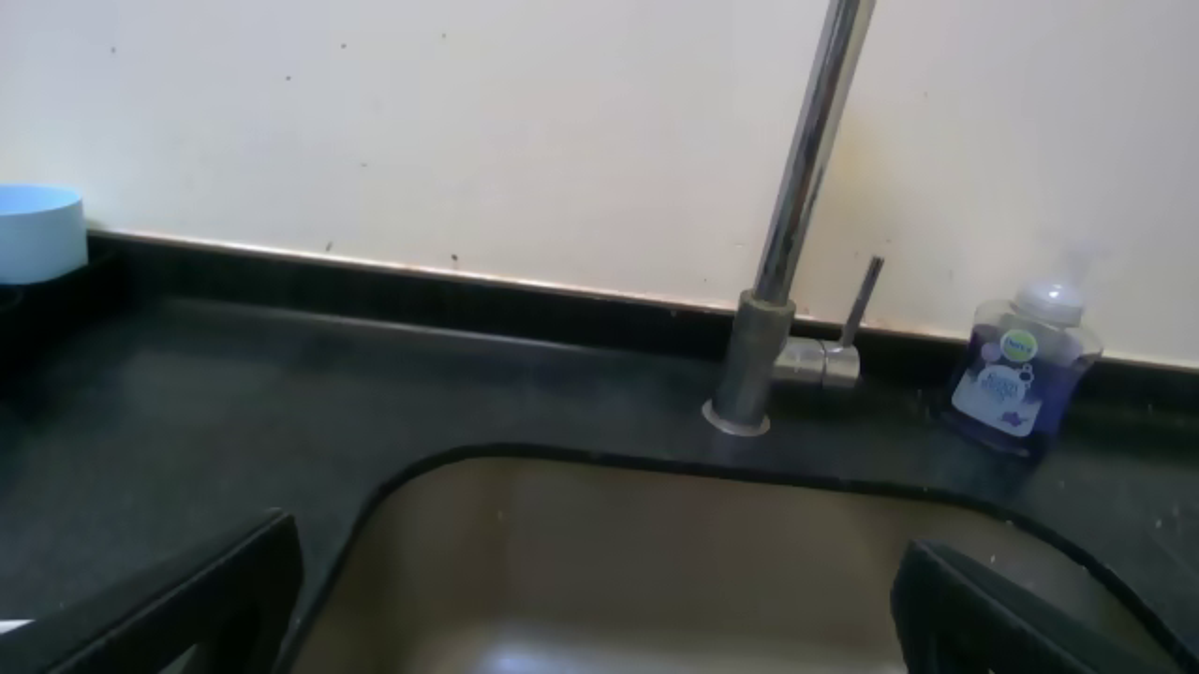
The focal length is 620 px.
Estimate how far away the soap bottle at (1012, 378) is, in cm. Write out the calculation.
True size ≈ 12.5 cm
Opposite edges: (979, 439), (1065, 285)
Size in pixels = sqrt((1065 - 979)^2 + (439 - 285)^2) = 176 px
Depth = focal length * true size / size in pixels = 620 * 12.5 / 176 = 44.0 cm
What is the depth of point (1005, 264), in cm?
50.6
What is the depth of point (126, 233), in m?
0.483
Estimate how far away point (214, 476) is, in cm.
33.1
